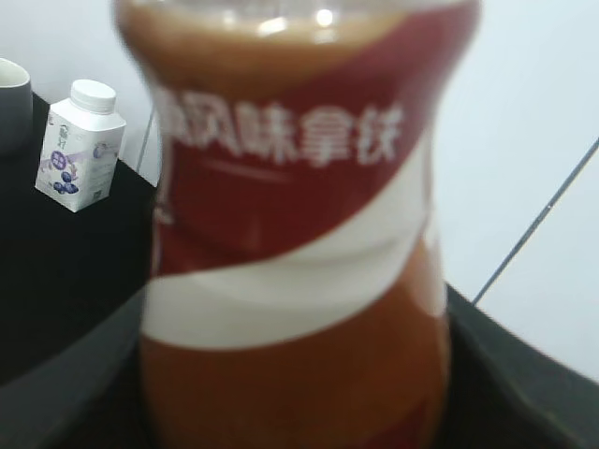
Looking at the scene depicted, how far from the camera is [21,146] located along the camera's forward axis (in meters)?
0.566

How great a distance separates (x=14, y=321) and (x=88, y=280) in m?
0.072

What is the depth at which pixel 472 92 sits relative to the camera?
1.328 feet

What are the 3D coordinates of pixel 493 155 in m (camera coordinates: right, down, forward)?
(0.171, -0.046, 0.411)

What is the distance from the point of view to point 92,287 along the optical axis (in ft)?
1.423

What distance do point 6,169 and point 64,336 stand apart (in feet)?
0.822

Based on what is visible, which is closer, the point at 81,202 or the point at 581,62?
the point at 581,62

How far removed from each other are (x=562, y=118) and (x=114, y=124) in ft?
1.398

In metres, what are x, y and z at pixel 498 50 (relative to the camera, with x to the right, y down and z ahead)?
(0.166, -0.133, 0.390)

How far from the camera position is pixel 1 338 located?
14.32 inches

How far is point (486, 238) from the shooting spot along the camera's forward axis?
1.436 feet

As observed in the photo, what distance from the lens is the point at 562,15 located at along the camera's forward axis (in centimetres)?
36.8

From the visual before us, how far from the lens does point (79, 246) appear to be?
470mm

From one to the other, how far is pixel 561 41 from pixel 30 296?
49.4 centimetres

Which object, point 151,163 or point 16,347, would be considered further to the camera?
point 151,163

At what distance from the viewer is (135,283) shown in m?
0.451

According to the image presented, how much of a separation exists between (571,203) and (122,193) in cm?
47.7

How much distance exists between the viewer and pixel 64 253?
0.456m

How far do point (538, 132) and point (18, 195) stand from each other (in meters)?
0.523

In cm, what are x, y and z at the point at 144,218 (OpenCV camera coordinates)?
(-18.1, 1.3, 53.2)

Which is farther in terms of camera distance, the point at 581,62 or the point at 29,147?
the point at 29,147
